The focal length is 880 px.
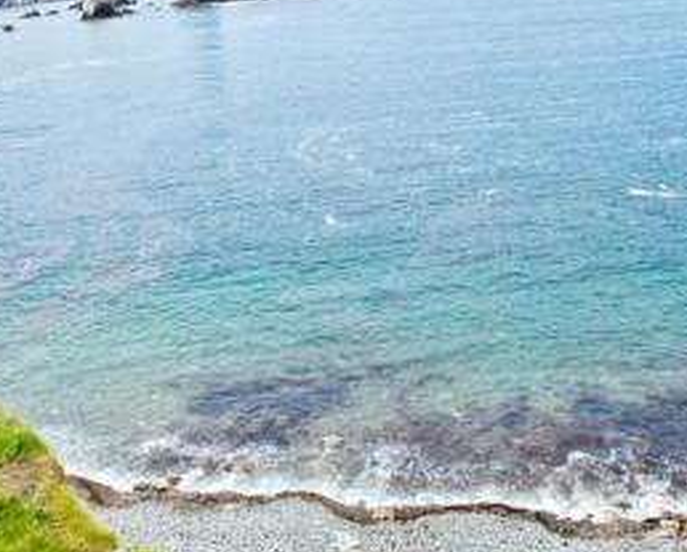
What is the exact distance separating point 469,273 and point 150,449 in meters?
18.8

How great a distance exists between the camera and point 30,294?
41.8m

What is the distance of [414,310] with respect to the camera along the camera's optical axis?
38213 millimetres

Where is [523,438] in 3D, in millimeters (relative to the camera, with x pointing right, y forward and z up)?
(5473, 28798, -5082)

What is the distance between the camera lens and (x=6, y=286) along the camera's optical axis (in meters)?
43.1

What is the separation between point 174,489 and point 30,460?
197 inches

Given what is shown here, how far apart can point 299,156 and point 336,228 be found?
18957 mm

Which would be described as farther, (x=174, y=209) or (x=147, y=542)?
(x=174, y=209)

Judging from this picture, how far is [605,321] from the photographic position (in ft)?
120

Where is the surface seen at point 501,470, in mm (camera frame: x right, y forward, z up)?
(4549, 27173, -5754)

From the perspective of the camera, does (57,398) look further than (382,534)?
Yes

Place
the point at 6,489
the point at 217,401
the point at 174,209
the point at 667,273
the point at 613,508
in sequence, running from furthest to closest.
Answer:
the point at 174,209 → the point at 667,273 → the point at 217,401 → the point at 613,508 → the point at 6,489

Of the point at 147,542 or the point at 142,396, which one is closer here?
the point at 147,542

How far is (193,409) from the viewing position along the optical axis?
102 ft

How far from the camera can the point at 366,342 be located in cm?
3550

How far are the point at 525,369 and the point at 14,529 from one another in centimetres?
1931

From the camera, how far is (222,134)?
76.8 m

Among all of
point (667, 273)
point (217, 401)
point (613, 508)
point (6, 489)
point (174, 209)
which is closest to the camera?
point (6, 489)

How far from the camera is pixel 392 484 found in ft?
87.5

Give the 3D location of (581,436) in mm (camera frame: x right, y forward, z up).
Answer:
(7248, 28864, -4964)

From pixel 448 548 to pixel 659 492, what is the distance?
6714mm

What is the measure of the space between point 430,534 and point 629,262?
2251 cm

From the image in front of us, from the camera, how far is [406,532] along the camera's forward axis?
2407 centimetres
